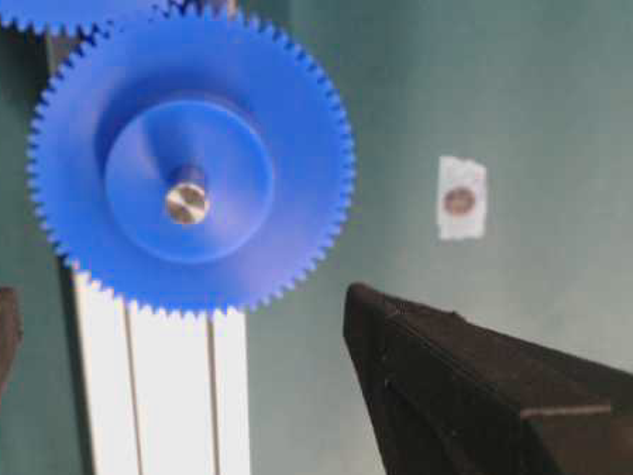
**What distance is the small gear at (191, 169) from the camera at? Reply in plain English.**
26.3 centimetres.

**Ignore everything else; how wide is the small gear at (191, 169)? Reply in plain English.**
I'd say 10.1 centimetres.

